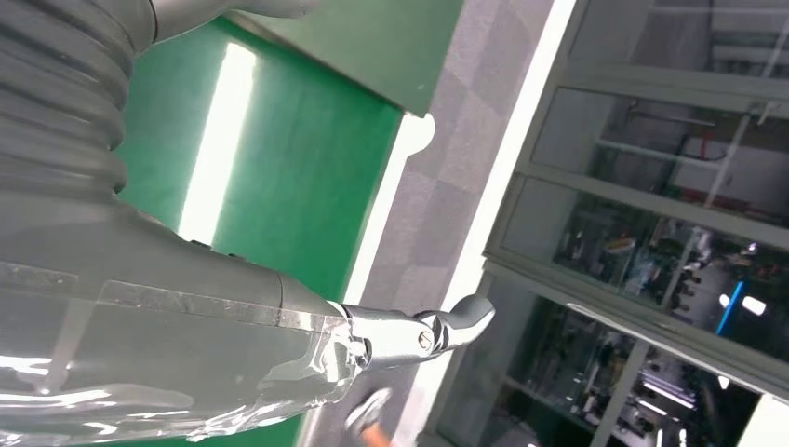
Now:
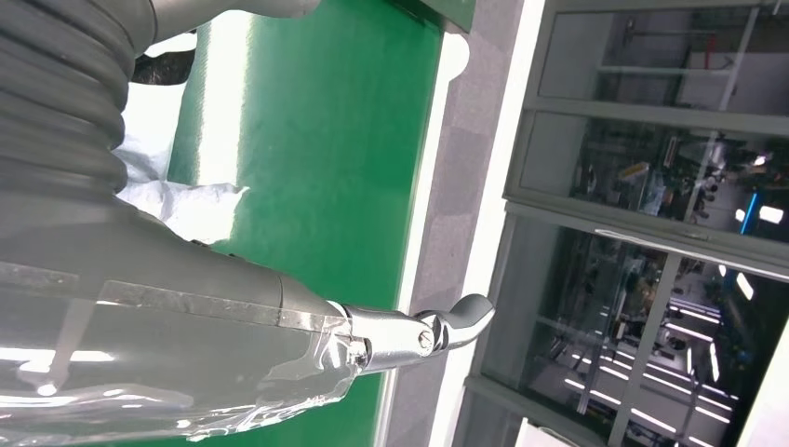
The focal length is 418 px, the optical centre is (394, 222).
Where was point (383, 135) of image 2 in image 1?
[321, 207]
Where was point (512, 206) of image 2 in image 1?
[490, 265]
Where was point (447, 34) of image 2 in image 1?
[408, 113]
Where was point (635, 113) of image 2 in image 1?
[620, 194]
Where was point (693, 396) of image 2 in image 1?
out of view
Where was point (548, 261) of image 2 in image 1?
[518, 326]
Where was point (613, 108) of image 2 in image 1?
[600, 186]
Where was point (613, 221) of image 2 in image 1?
[588, 297]
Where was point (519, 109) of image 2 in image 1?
[510, 171]
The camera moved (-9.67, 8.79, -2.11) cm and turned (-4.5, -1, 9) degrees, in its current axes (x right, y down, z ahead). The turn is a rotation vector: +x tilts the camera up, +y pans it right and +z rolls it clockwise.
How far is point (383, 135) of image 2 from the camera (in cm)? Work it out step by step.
Match in image 1: (321, 207)
Lens distortion: small
Without the rotation = (321, 207) rotated by (4.5, 1, -9) degrees = (324, 185)
Parallax in x = 324 - 383 = -59 px
Pixels from centre = 324 - 394 = -70 px
Depth = (focal length * move right - pixels from centre * move ahead) / parallax = (418 * (-9.67) - (-70) * (-2.11)) / (-59) = (-4042.06 - 147.7) / (-59) = -4189.76 / (-59) = 71.0 cm
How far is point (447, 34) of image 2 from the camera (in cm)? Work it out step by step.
Match in image 1: (408, 113)
Lens distortion: small
Without the rotation = (408, 113) rotated by (4.5, 1, -9) degrees = (395, 76)
Parallax in x = 395 - 447 = -52 px
Pixels from centre = 395 - 394 = 1 px
Depth = (focal length * move right - pixels from centre * move ahead) / parallax = (418 * (-9.67) - 1 * (-2.11)) / (-52) = (-4042.06 - (-2.11)) / (-52) = -4039.95 / (-52) = 77.7 cm
